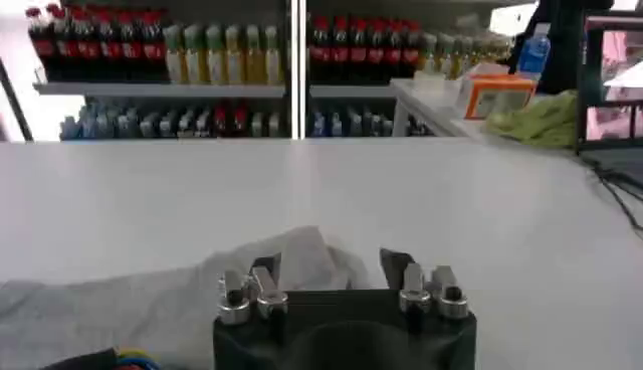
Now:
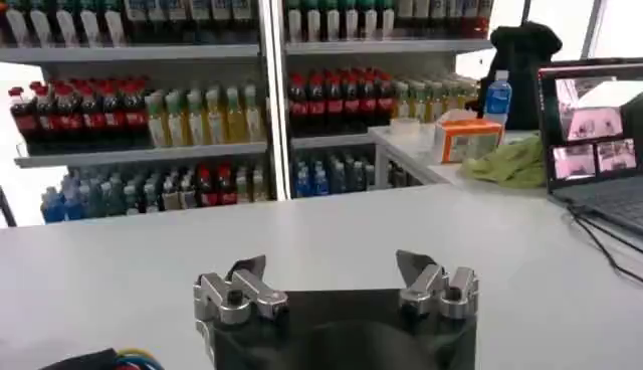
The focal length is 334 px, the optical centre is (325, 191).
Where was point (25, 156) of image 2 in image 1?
[43, 82]
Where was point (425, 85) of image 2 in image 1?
[455, 40]
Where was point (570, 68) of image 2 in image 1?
[623, 20]
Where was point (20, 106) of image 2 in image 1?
[38, 28]
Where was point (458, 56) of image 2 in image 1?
[495, 11]
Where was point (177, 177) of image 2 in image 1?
[192, 116]
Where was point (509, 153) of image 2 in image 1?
[539, 110]
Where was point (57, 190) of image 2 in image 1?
[75, 120]
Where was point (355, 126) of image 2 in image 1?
[377, 77]
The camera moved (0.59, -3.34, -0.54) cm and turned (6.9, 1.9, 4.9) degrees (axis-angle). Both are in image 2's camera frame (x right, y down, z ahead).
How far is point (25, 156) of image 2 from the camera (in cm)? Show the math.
Match in image 1: (43, 82)
Lens distortion: small
With the camera's turn undone = (43, 82) rotated by (-6.9, -1.9, -4.9) degrees = (25, 147)
Shift in y = 147 - 156 = -9 px, too small to triangulate
Depth ~ 118.5 cm
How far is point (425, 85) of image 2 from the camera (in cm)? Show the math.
Match in image 1: (455, 40)
Lens distortion: small
With the camera's turn undone = (455, 40) rotated by (-6.9, -1.9, -4.9) degrees = (426, 78)
Shift in y = 78 - 85 = -7 px, too small to triangulate
Depth ~ 138.4 cm
